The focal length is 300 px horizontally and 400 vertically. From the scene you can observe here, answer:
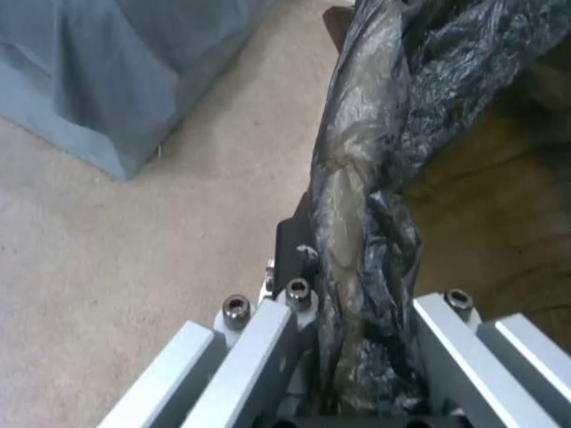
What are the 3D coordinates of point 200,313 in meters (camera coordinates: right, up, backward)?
(-0.132, -0.116, -0.472)

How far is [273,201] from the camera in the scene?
59.0 centimetres

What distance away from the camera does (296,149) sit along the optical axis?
0.653 m

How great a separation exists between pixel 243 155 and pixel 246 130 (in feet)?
0.186

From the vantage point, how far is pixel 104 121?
17.52 inches

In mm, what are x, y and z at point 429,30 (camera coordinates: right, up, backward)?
(58, 55, -123)

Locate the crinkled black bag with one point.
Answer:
(371, 147)

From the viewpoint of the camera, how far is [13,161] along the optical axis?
0.587 m

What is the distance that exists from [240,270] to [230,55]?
46.6 centimetres

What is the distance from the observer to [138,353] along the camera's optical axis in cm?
43.3

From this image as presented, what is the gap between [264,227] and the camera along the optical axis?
0.560 meters

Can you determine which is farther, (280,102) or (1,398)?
(280,102)

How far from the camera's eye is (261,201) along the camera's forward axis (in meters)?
0.588

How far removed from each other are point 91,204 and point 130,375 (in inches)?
10.41

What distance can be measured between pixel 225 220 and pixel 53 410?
31.5 centimetres

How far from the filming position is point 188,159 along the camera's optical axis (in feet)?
2.037

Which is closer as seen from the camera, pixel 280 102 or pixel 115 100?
pixel 115 100
